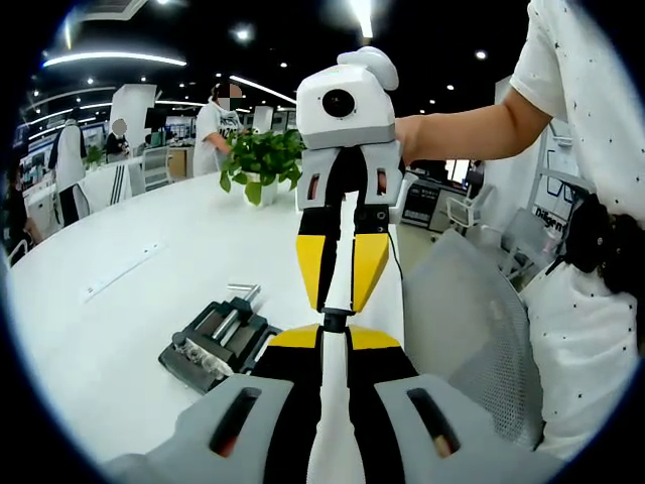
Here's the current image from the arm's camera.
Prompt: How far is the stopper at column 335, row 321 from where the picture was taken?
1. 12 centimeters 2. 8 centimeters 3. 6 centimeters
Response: 1

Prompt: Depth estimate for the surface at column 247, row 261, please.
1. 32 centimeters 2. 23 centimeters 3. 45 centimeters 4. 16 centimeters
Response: 3

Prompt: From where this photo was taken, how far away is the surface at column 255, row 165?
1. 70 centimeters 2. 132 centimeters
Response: 1

